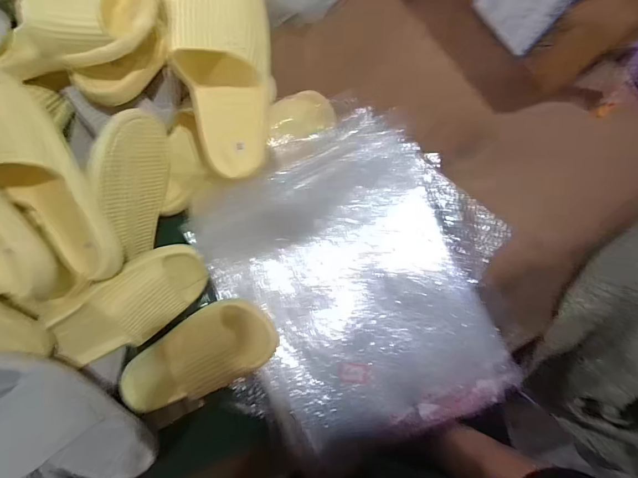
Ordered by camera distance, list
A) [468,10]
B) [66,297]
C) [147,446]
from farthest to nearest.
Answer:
[468,10], [147,446], [66,297]

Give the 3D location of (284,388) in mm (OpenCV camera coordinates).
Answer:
(-45, 197, 423)

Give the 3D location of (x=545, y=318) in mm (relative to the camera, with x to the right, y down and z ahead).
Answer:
(355, 126, 504)

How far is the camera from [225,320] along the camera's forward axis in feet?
1.327

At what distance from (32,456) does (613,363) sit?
0.715 metres

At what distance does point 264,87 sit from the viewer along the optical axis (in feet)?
1.306

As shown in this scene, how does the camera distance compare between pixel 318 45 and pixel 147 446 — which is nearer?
pixel 147 446

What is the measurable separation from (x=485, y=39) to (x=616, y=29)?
7.08 inches

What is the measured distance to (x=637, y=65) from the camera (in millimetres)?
416

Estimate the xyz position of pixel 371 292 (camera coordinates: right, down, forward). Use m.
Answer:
(0.075, 0.076, 0.455)

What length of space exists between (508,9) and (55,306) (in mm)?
705

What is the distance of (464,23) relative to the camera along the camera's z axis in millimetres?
503

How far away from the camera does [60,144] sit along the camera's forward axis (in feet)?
1.127

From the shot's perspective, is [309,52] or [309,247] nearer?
[309,247]

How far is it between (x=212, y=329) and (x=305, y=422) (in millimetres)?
171

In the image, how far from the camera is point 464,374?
448 mm

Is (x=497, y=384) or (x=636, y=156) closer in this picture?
(x=497, y=384)

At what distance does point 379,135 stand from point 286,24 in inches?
9.21

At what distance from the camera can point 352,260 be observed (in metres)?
0.456

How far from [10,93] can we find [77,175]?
0.304 feet

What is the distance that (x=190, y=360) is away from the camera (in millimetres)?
391

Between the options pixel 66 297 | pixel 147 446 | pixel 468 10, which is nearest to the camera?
pixel 66 297

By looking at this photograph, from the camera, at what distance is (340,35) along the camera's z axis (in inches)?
19.54
